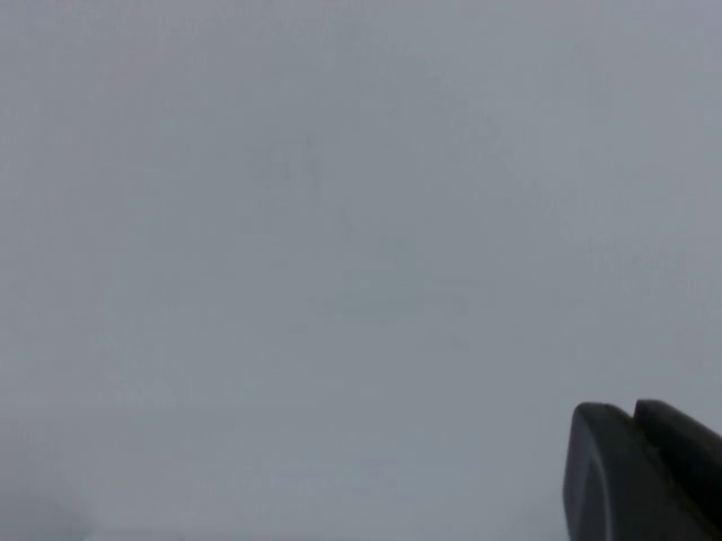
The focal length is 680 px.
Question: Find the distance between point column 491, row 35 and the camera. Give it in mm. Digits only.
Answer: 359

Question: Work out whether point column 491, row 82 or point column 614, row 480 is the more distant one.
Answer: point column 491, row 82

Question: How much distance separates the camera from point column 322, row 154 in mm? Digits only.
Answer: 381

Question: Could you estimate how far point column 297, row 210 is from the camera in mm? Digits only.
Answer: 390

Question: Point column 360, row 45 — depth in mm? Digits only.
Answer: 364

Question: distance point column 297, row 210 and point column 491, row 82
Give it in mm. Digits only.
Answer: 127

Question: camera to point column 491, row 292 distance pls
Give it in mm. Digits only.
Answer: 394

